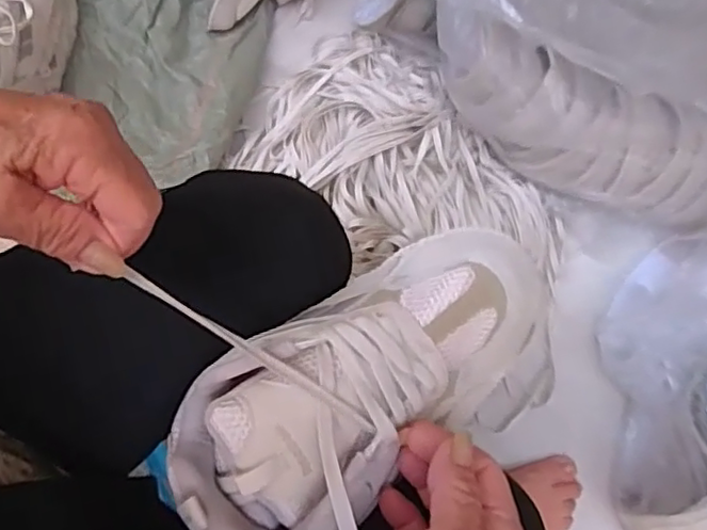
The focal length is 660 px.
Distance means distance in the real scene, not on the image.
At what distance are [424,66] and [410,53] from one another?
1.04 inches

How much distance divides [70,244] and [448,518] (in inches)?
7.46

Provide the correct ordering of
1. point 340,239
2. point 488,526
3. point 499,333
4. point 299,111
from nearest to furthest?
point 488,526, point 499,333, point 340,239, point 299,111

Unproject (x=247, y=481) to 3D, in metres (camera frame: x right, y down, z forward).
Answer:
(-0.050, 0.101, 0.311)

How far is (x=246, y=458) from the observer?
0.313 m

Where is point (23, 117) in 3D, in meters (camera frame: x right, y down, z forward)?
(-0.122, -0.055, 0.234)

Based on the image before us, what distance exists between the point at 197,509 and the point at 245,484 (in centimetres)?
3.0

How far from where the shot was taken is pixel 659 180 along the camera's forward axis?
2.417ft

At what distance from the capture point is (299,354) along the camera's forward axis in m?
0.333

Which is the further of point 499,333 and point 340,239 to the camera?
point 340,239

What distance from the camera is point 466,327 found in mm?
359

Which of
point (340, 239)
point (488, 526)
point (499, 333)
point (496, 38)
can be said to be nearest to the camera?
point (488, 526)

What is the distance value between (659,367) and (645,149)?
9.20 inches

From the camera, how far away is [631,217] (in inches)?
31.33

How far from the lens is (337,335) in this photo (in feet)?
1.101

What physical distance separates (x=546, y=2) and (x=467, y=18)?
7.1 centimetres

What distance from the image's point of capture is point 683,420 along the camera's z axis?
27.42 inches

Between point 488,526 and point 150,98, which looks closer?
point 488,526

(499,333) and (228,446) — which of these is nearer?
(228,446)

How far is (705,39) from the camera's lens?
709 millimetres

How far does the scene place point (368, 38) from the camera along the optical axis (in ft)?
2.815

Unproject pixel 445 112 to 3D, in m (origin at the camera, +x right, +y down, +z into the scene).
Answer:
(0.108, -0.183, 0.789)

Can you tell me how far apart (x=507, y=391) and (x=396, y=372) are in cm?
48.2
